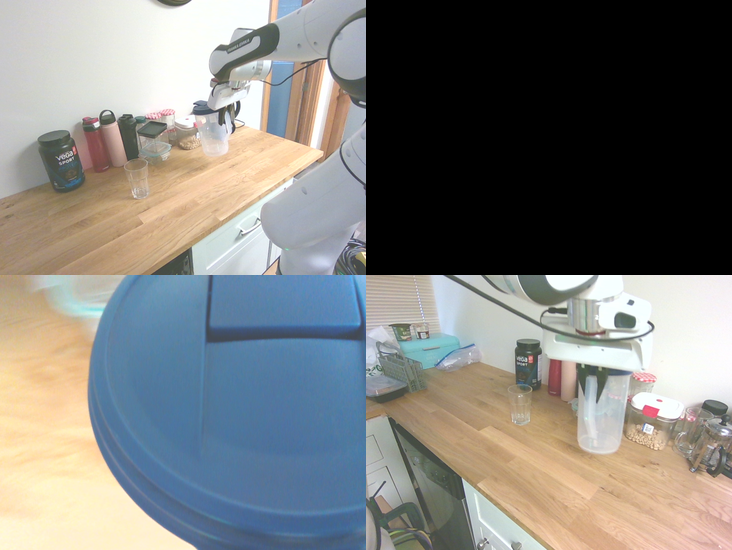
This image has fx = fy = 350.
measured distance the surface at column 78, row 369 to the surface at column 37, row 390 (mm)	52
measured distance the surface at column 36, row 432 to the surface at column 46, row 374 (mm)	71
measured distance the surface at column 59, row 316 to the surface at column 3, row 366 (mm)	93
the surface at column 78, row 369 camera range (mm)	423
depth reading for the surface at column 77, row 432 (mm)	400
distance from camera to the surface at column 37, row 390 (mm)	414
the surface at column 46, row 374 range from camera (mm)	420
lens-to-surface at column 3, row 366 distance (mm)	421
